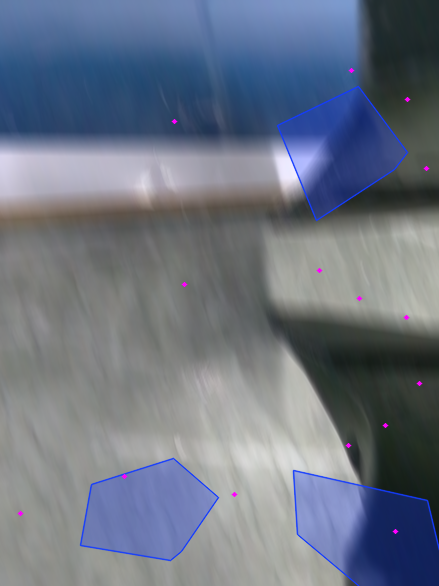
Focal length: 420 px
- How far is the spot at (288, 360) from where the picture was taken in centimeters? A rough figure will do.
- ~16 centimetres.
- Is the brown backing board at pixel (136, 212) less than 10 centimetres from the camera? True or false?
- False.
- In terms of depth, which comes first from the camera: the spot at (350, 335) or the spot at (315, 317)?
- The spot at (350, 335).
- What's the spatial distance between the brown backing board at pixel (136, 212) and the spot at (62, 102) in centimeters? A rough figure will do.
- ~4 centimetres.
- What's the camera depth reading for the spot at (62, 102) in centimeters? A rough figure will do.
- ~12 centimetres.
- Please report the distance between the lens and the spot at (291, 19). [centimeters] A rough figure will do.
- ~16 centimetres.
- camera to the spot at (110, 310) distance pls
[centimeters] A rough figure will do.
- ~12 centimetres.
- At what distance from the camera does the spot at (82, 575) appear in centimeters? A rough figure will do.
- ~12 centimetres.
